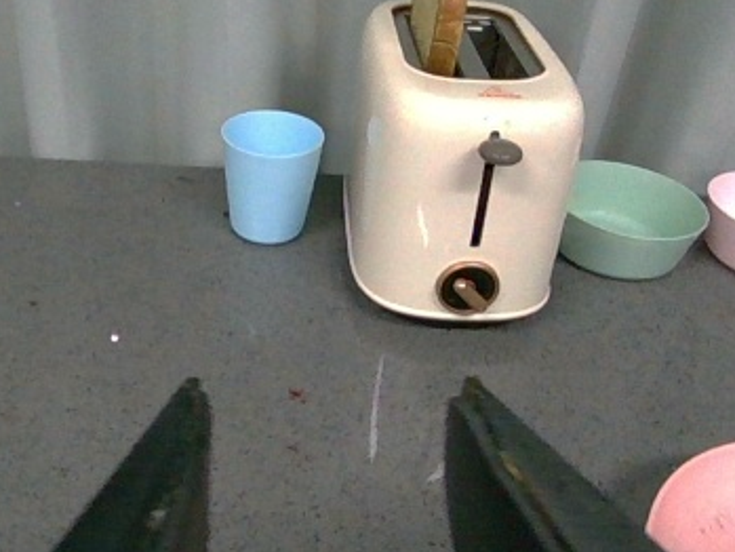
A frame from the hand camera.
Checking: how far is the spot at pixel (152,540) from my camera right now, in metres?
0.070 metres
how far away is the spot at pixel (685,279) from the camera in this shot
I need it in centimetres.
68.2 centimetres
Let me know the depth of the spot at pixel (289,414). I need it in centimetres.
49.9 centimetres
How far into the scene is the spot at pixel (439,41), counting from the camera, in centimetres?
54.8 centimetres
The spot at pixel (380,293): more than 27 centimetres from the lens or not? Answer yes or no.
yes
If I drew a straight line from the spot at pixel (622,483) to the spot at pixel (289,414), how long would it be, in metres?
0.187 metres
